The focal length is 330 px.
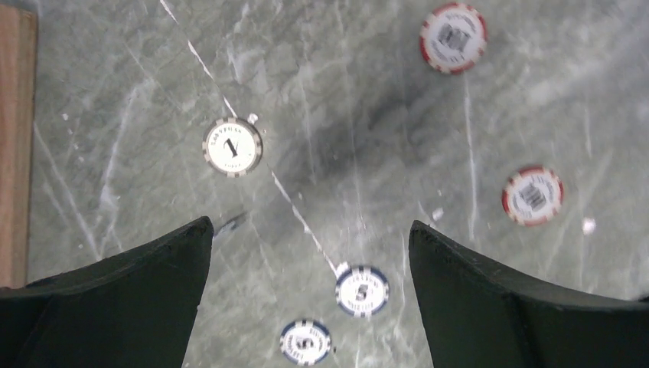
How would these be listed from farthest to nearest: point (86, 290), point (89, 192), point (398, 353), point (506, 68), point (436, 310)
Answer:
1. point (398, 353)
2. point (89, 192)
3. point (506, 68)
4. point (436, 310)
5. point (86, 290)

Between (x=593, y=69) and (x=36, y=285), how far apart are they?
11.24 inches

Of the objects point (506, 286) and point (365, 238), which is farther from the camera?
point (365, 238)

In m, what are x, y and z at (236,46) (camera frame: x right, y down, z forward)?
(-0.055, -0.088, 0.208)

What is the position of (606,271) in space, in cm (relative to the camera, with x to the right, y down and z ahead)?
(20.6, 6.2, 23.8)

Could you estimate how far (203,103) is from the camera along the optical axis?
217 mm

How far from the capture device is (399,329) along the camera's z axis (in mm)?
256

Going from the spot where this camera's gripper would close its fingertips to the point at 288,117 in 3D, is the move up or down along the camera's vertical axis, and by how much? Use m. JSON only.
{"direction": "up", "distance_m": 0.062}

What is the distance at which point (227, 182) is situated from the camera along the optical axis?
23.0cm

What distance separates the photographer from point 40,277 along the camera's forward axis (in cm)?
25.4

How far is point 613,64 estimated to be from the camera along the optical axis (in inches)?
8.02

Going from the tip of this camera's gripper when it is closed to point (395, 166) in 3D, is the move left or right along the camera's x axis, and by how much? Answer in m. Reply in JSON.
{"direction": "right", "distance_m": 0.055}

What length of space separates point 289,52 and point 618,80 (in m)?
0.208

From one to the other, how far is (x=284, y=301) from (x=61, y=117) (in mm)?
203

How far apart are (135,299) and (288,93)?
15.8 centimetres

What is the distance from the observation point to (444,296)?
0.338ft

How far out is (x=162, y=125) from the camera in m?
0.222

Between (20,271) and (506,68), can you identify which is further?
(20,271)

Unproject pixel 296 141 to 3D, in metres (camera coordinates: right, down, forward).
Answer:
(-0.018, -0.030, 0.222)

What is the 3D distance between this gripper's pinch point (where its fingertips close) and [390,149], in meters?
0.098

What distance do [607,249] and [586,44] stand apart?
0.468 ft

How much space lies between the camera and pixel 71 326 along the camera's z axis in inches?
2.58

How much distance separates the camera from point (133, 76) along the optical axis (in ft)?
0.703

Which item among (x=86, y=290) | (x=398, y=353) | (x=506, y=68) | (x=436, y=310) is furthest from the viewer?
(x=398, y=353)

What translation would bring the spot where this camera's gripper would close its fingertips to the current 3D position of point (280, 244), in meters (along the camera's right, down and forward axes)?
(-0.025, 0.025, 0.092)

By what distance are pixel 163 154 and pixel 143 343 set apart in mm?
161

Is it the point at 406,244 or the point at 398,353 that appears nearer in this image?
the point at 406,244
